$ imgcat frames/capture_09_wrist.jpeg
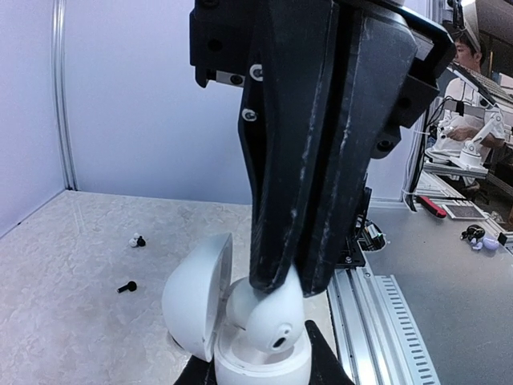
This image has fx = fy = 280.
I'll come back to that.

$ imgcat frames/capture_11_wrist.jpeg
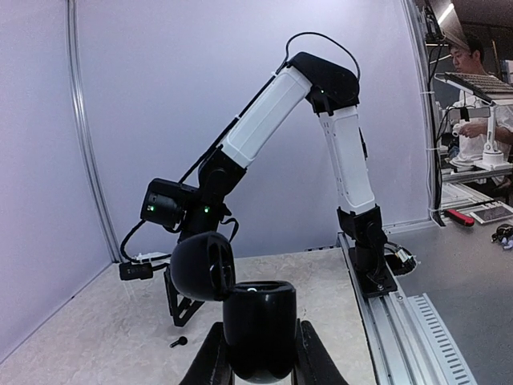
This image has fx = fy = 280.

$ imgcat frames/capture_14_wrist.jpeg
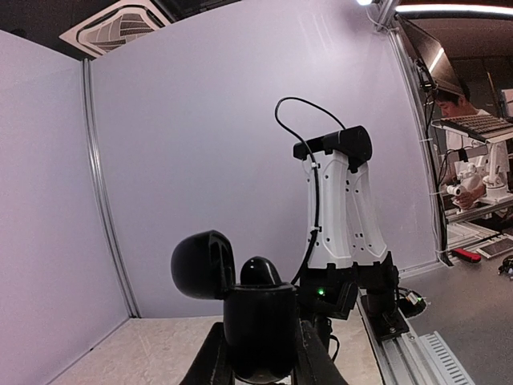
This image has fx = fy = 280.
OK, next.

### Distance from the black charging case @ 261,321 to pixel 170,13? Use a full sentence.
The straight-line distance between pixel 170,13 and the black charging case @ 261,321 is 110.2 in.

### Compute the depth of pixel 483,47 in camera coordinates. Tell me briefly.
Looking through the camera, pixel 483,47 is about 134.2 in away.

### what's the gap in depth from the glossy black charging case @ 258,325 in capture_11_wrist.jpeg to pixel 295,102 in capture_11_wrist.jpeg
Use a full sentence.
How much farther pixel 295,102 in capture_11_wrist.jpeg is than the glossy black charging case @ 258,325 in capture_11_wrist.jpeg from the camera: 14.0 in.

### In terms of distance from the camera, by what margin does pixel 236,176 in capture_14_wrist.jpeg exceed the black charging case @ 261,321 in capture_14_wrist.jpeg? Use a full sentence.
The depth of pixel 236,176 in capture_14_wrist.jpeg minus the depth of the black charging case @ 261,321 in capture_14_wrist.jpeg comes out to 28.5 in.

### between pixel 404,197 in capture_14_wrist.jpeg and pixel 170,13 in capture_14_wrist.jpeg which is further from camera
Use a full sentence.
Between pixel 404,197 in capture_14_wrist.jpeg and pixel 170,13 in capture_14_wrist.jpeg, the greater distance from the camera belongs to pixel 170,13 in capture_14_wrist.jpeg.

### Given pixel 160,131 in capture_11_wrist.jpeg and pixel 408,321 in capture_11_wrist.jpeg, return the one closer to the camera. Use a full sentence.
Between pixel 160,131 in capture_11_wrist.jpeg and pixel 408,321 in capture_11_wrist.jpeg, the one that comes first in depth is pixel 408,321 in capture_11_wrist.jpeg.

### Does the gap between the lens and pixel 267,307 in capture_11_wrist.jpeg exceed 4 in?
No

